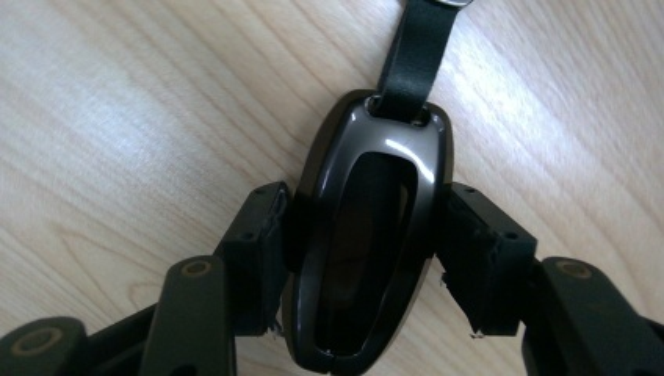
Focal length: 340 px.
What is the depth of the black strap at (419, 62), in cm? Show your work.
Actual size ≈ 1.1 cm
Edge pixels: (390, 51), (437, 69)
Size in the image = √((437 - 390)² + (69 - 51)²) = 50 px
Distance from the camera = focal length × actual size / size in the image = 340 × 1.1 / 50 = 7.5 cm
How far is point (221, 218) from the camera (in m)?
0.109
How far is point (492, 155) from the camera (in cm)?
10.2
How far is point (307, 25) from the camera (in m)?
0.092
